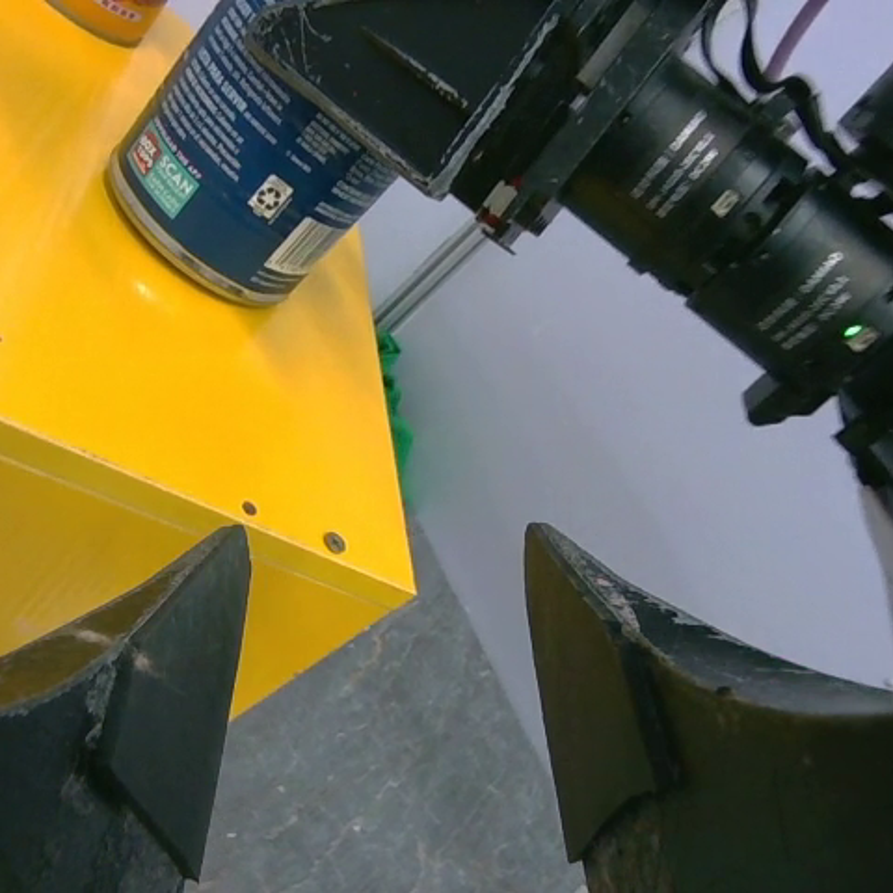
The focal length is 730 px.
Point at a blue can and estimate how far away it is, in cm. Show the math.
Location: (237, 177)
Edges: (166, 78), (337, 238)
Apparent span = sqrt((337 - 166)^2 + (238 - 78)^2) = 234 px
Real span: about 7.7 cm
Depth = focal length * real span / apparent span = 730 * 7.7 / 234 = 24.0 cm
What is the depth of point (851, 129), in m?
0.21
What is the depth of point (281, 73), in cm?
21.1
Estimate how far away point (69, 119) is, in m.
0.27
